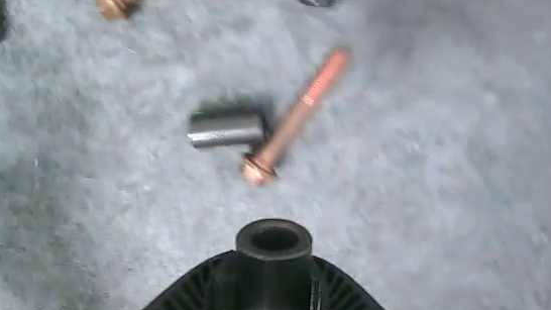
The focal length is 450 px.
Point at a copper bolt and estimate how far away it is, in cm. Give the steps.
Position in the image: (295, 117)
Edges: (249, 181), (348, 55)
Size in the image = √((348 - 249)² + (181 - 55)²) = 160 px
True size ≈ 7.4 cm
Distance from the camera = focal length · true size / size in the image = 450 · 7.4 / 160 = 20.8 cm
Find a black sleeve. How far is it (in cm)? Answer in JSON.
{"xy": [271, 299], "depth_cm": 11.7}
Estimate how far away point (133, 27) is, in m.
0.21
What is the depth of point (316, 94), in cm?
20.6
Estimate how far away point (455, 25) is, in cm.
20.3
